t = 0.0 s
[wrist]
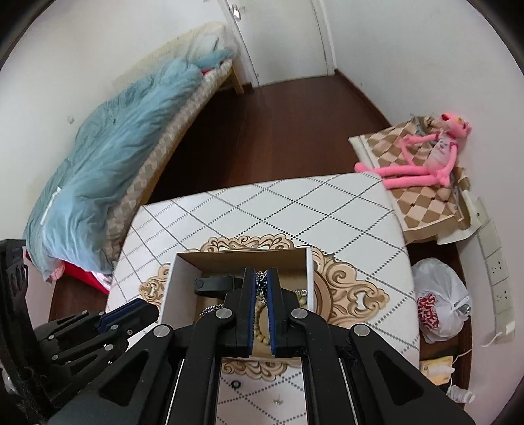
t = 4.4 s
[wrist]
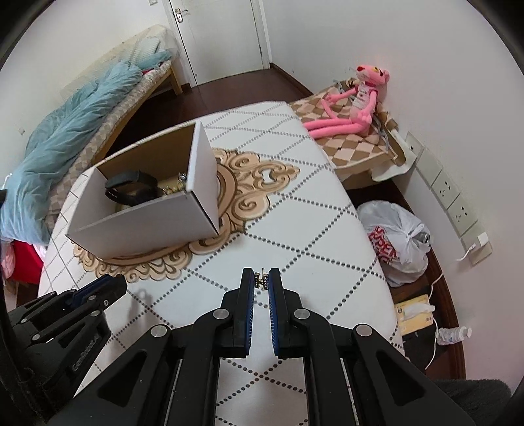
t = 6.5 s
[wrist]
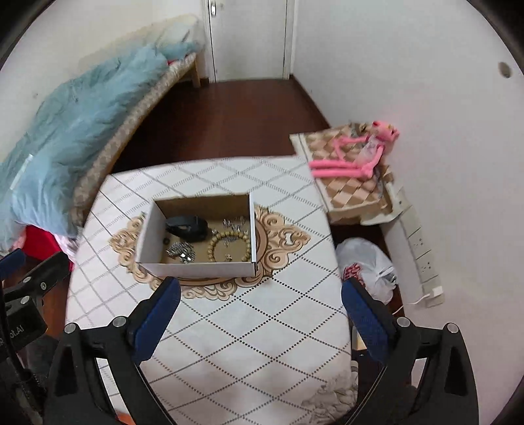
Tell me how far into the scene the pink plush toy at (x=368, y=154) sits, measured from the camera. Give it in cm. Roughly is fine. 68
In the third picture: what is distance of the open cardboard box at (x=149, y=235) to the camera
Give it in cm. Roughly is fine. 31
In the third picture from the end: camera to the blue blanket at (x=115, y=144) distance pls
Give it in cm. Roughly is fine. 54
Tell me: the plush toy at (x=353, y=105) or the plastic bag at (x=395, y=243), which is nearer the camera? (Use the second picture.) plastic bag
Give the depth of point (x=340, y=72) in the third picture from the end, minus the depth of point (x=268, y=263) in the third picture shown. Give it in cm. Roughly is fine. 121
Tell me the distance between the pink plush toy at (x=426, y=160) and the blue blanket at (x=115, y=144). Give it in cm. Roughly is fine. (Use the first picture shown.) 112
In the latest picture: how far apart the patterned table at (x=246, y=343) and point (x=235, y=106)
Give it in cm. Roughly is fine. 175
